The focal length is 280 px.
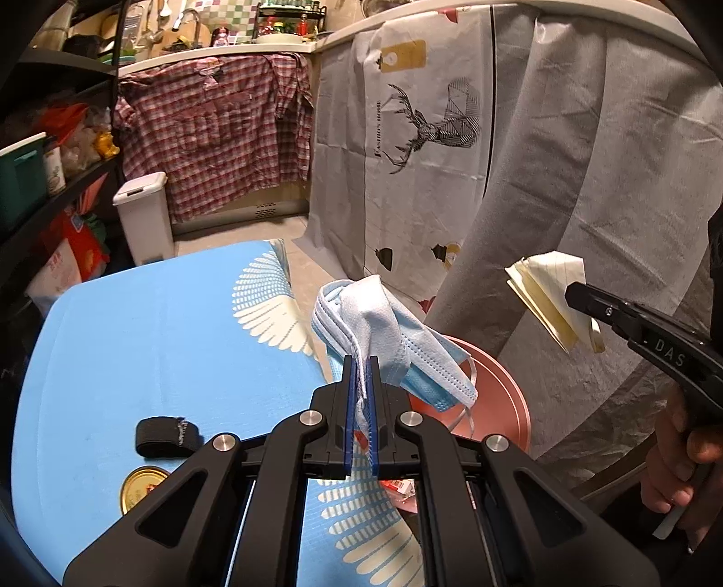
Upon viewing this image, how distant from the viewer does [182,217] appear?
0.945 metres

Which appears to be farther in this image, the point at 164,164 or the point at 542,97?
the point at 164,164

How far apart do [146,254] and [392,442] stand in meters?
1.096

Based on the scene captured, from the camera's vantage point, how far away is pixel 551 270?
170 millimetres

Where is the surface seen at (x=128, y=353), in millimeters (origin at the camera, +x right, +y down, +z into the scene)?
(-287, 73, 246)

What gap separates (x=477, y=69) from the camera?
290mm

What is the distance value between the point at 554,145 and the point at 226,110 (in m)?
1.076

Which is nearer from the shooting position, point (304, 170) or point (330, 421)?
point (330, 421)

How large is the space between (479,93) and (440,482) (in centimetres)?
46.4

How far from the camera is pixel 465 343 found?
373mm

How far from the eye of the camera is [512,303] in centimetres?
37.0

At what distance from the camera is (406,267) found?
1.971 feet

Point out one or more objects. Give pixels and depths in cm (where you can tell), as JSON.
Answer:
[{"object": "gold jar lid", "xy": [140, 490]}, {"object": "black strap", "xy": [167, 445], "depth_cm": 16.2}, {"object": "light blue face mask", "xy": [389, 348], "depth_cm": 13.2}, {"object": "white pedal bin", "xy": [145, 217], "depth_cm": 71.3}, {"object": "pink bin", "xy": [493, 398], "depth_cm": 34.6}, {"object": "blue table", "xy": [136, 343], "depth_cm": 26.0}]

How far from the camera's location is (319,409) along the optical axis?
8.2 centimetres

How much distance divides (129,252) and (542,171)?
121.9 cm

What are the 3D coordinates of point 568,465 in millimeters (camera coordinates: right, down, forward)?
(312, 259, 272)

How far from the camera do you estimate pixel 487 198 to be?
0.331 meters
